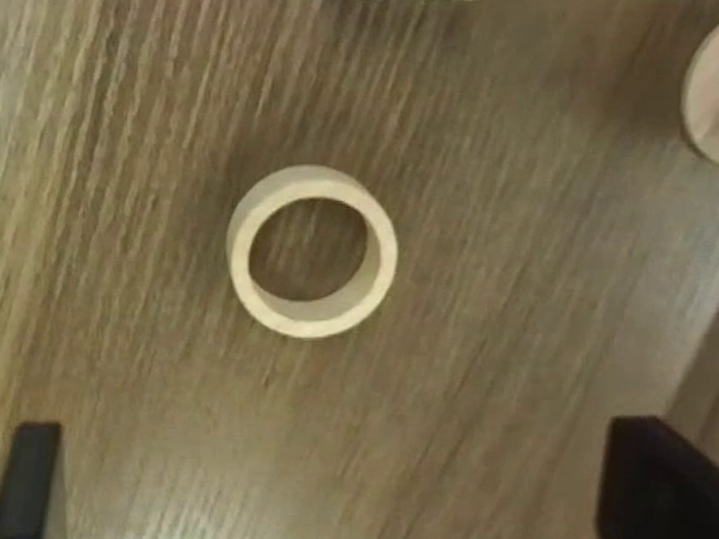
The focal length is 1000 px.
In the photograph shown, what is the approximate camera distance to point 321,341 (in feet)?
0.873

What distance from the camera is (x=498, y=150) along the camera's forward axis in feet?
0.846

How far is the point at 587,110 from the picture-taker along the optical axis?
0.259m

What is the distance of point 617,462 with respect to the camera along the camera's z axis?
0.528 ft

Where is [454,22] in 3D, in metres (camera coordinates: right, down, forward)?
(0.021, -0.057, 0.246)

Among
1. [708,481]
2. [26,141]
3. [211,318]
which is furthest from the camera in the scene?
[211,318]

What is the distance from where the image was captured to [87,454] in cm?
26.5

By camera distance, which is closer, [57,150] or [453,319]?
[57,150]

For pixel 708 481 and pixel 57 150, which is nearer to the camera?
pixel 708 481

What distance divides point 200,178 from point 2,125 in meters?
0.050

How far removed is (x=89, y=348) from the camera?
0.255m

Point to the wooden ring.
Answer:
[309,319]

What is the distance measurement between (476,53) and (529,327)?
7.3 cm

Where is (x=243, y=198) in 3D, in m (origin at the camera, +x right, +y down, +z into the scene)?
(-0.029, -0.018, 0.247)

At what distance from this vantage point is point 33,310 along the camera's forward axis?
0.815 ft

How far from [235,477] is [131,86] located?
111 mm

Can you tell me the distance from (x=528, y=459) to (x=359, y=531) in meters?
0.051

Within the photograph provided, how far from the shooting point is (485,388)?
27.9 cm
